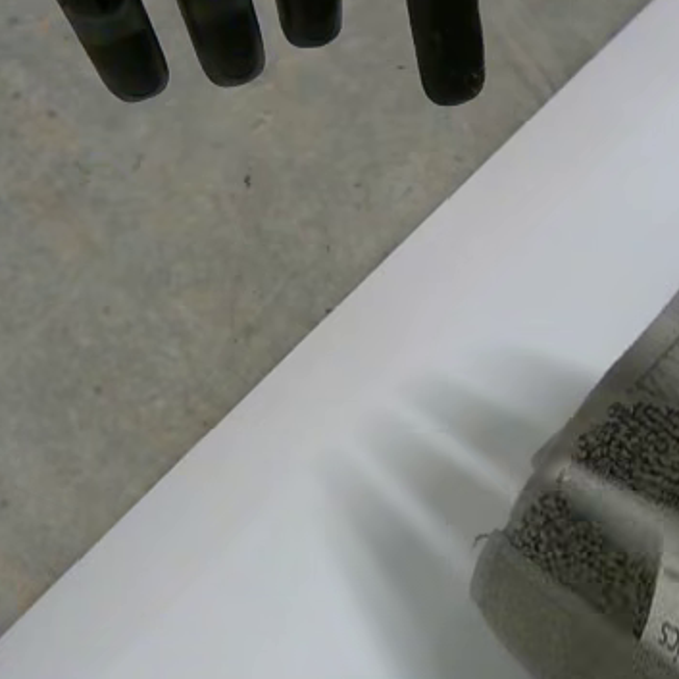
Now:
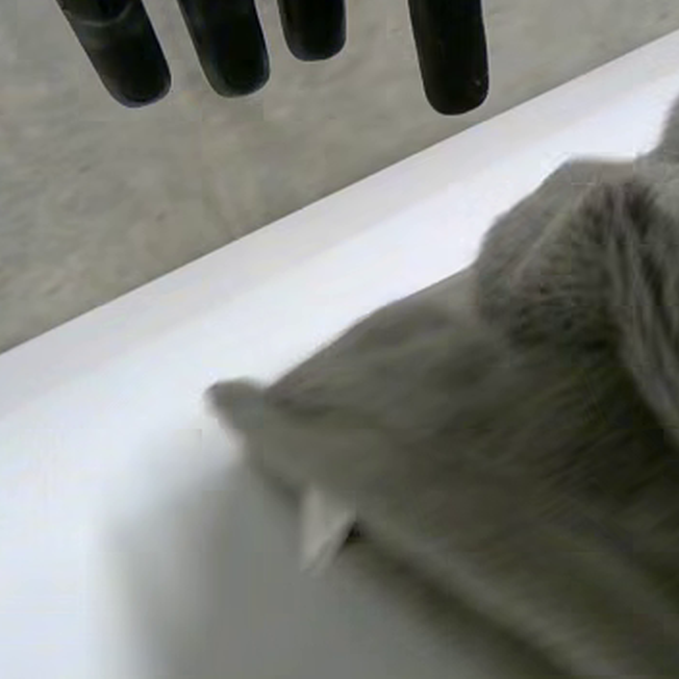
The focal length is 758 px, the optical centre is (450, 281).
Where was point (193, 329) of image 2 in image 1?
[581, 175]
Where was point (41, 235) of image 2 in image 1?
[385, 141]
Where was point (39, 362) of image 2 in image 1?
[434, 251]
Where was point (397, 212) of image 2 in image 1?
out of view
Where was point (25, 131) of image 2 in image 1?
[347, 46]
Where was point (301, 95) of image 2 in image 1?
out of view
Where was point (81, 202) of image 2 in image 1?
[409, 101]
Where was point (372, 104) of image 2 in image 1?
out of view
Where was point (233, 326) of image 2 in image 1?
[627, 157]
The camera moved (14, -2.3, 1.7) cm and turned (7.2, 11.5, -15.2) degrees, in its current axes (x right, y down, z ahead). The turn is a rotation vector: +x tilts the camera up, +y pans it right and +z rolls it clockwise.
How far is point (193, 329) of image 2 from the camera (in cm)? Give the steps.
In image 1: (581, 175)
Lens distortion: small
Without the rotation = (581, 175) rotated by (-7.2, -11.5, 15.2) degrees = (439, 288)
Shift in x = 439 - 193 = 246 px
Pixels from centre = 439 - 450 = -11 px
Depth = (focal length × move right - pixels from centre × move ahead) / shift = (758 × 14 - (-11) × 1.7) / 246 = (10612 - (-18.7)) / 246 = 10630.7 / 246 = 43.2 cm
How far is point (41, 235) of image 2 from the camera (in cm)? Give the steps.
In image 1: (385, 141)
Lens distortion: small
Without the rotation = (385, 141) rotated by (-7.2, -11.5, 15.2) degrees = (259, 201)
Shift in x = 259 - 41 = 218 px
Pixels from centre = 259 - 450 = -191 px
Depth = (focal length × move right - pixels from centre × move ahead) / shift = (758 × 14 - (-191) × 1.7) / 218 = (10612 - (-324.7)) / 218 = 10936.7 / 218 = 50.2 cm
